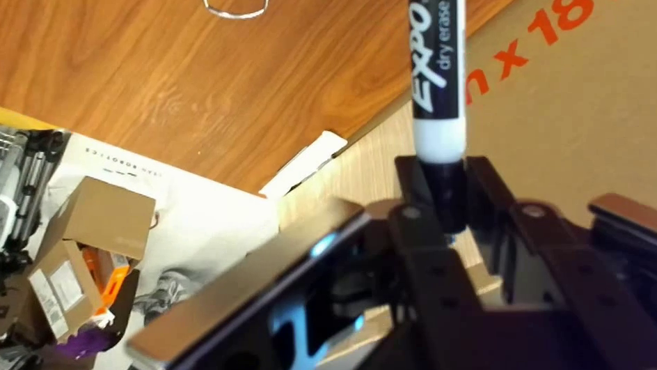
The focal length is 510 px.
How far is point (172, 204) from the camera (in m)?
1.811
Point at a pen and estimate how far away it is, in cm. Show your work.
Location: (439, 54)
Opposite edges: (410, 57), (464, 56)
Size in pixels = √((464 - 410)² + (57 - 56)²) = 54 px
Real size ≈ 1.6 cm
Depth = focal length × real size / size in pixels = 510 × 1.6 / 54 = 15.1 cm
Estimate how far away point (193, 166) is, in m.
0.472
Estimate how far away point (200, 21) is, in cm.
34.8
